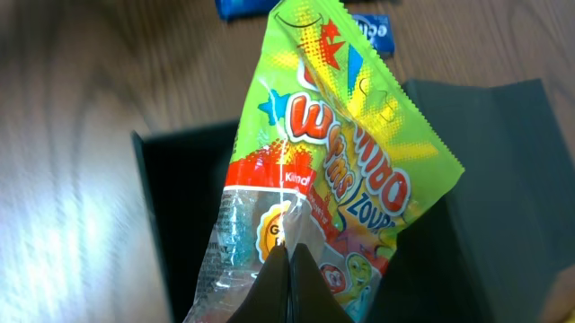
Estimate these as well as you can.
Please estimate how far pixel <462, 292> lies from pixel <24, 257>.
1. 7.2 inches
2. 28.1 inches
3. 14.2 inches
3.
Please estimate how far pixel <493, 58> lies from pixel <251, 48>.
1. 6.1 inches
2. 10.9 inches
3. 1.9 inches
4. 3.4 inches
2.
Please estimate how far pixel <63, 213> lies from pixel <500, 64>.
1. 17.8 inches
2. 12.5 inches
1.
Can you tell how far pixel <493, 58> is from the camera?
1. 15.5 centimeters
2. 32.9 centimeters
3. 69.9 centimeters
2.
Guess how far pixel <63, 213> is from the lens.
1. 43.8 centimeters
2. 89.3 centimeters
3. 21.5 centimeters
3.
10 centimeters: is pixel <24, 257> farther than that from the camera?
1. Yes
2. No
1.
